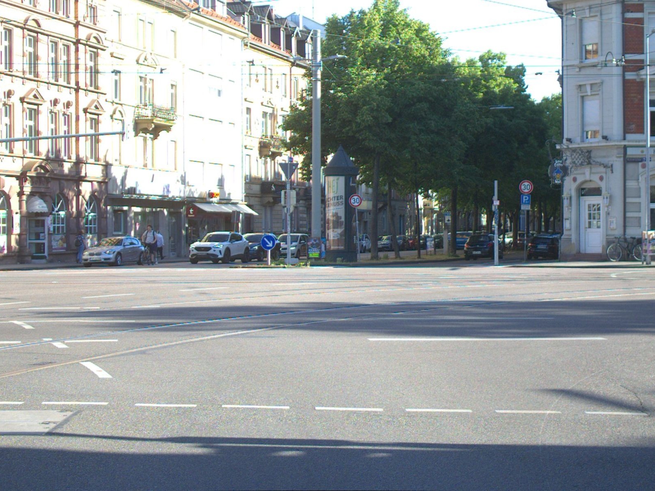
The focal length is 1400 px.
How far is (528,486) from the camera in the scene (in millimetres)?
8039

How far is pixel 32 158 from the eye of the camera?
67.4 meters

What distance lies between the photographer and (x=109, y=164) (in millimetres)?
75170

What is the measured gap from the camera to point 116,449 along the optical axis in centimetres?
888

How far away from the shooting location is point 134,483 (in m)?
7.92

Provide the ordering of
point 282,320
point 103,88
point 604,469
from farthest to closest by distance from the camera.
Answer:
point 103,88 → point 282,320 → point 604,469

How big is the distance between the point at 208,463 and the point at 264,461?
35 cm

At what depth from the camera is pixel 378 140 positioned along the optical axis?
67.7 m

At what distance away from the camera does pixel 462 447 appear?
9.31 m

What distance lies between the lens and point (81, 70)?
239ft

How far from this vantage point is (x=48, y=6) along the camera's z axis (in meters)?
68.8

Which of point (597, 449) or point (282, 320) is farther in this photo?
point (282, 320)

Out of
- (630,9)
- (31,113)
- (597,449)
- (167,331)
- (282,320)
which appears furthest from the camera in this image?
(31,113)

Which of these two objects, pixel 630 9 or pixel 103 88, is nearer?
pixel 630 9

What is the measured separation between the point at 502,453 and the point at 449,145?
6099cm

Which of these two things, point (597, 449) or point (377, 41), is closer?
point (597, 449)

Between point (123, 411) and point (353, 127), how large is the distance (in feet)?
191

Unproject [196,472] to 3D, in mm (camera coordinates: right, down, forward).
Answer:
(-775, 1335, 8300)

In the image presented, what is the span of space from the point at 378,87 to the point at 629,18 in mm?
13259

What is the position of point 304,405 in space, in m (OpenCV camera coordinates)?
(-0.18, 1.26, 11.13)

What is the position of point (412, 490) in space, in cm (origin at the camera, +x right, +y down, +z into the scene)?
(48, 135, 781)

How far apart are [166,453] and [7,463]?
3.30ft

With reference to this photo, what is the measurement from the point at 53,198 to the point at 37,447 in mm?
61081
